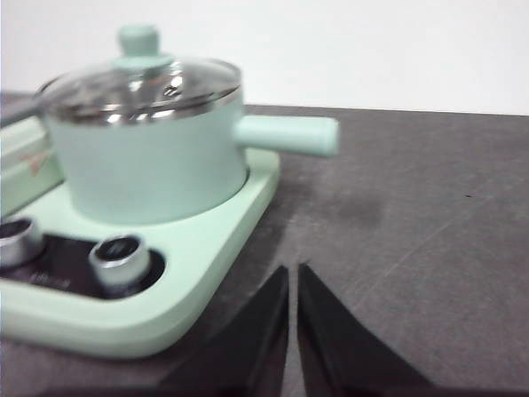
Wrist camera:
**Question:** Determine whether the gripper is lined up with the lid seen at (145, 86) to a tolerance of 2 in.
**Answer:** No.

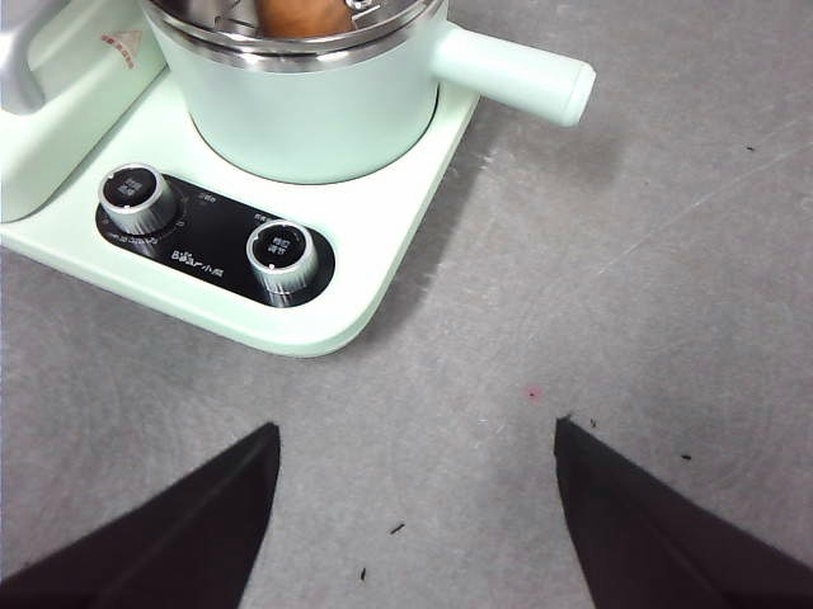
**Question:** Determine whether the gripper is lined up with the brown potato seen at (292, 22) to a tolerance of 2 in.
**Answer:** No.

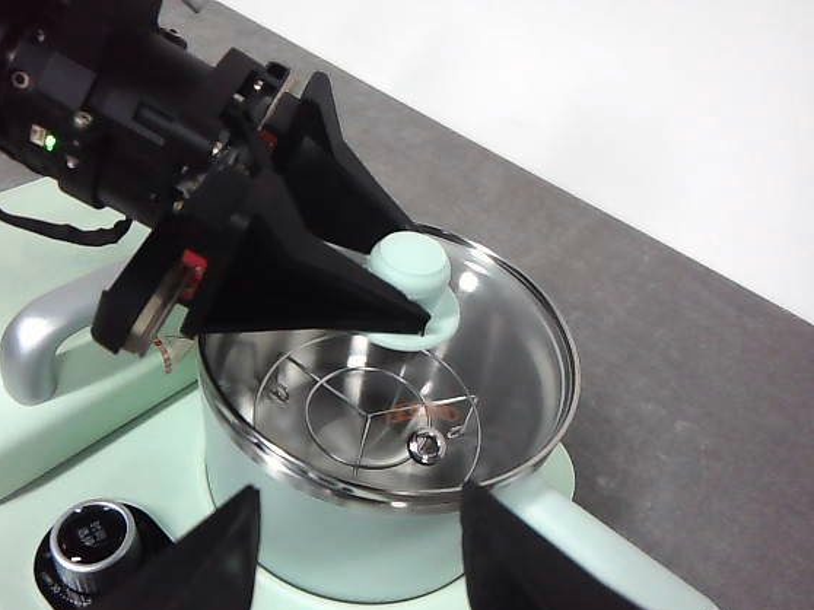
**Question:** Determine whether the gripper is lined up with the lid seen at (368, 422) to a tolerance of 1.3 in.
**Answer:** No.

